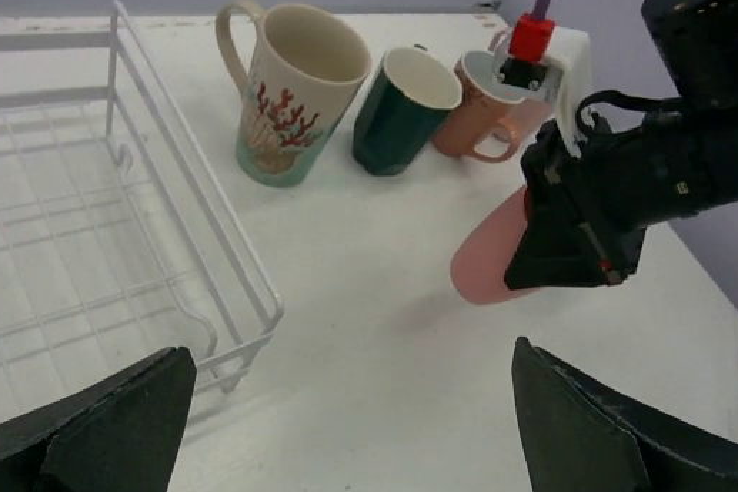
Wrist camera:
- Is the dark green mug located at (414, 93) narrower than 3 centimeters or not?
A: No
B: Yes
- A
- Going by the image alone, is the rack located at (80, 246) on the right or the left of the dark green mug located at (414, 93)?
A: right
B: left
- B
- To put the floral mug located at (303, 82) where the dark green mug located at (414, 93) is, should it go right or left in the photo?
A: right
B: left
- A
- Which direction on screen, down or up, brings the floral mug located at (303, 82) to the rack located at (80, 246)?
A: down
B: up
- A
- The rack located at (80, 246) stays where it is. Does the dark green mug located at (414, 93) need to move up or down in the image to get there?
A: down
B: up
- A
